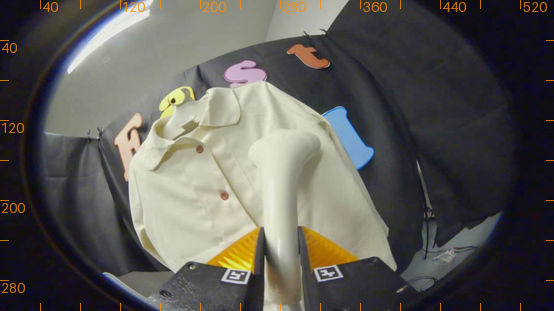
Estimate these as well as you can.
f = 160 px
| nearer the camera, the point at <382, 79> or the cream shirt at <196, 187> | The cream shirt at <196, 187> |
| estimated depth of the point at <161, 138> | 25.3 cm |
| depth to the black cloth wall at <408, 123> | 60.6 cm |
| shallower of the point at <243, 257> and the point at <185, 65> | The point at <243, 257> |
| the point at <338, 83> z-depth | 70.0 cm |
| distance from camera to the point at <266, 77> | 69.7 cm |
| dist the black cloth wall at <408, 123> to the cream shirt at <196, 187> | 91.0 cm |
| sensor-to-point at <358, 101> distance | 65.8 cm |
